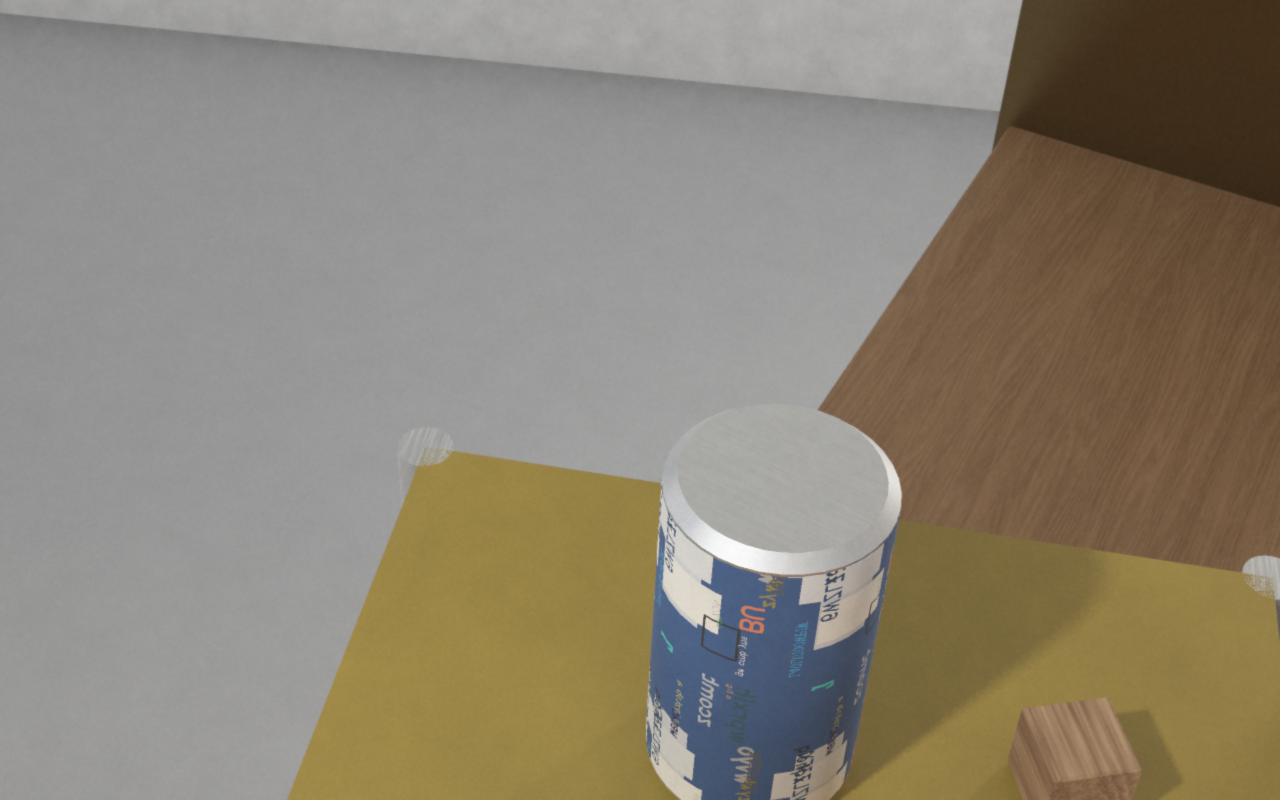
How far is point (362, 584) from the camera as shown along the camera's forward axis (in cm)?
235.7

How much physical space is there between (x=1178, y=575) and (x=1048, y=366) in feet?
2.232

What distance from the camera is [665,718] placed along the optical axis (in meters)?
0.539

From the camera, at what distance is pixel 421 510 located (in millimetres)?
647

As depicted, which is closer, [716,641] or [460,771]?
[716,641]

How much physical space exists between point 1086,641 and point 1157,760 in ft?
0.167

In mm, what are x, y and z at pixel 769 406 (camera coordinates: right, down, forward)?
(37, 2, 514)

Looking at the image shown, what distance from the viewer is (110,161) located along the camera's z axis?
3.033m

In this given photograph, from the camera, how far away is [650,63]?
3270 millimetres

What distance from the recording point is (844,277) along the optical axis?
9.427 ft

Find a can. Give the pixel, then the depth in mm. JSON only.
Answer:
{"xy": [766, 602], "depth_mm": 480}

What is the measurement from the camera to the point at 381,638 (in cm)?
60.3

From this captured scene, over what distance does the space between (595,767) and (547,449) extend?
1994 mm

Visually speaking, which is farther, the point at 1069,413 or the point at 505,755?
the point at 1069,413

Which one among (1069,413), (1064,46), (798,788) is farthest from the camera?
(1064,46)

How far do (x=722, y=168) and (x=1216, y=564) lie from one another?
199.6 centimetres

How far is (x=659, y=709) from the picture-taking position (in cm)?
54.1

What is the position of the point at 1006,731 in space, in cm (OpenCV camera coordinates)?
(11.9, 10.7, 58.4)
